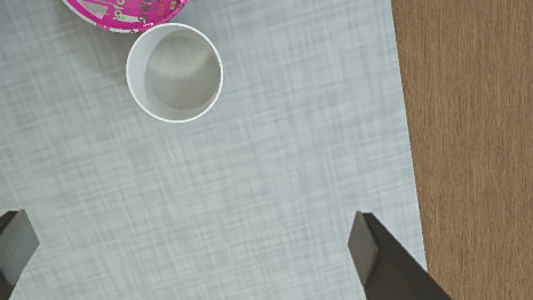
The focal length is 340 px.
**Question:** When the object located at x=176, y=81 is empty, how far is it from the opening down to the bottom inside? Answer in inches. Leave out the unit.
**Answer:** 2.1

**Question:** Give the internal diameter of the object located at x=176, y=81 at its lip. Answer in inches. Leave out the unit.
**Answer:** 2.2

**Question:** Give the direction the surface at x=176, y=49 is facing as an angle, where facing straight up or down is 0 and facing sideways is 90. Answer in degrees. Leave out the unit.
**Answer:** 0

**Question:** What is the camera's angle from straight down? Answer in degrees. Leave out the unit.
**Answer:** 15

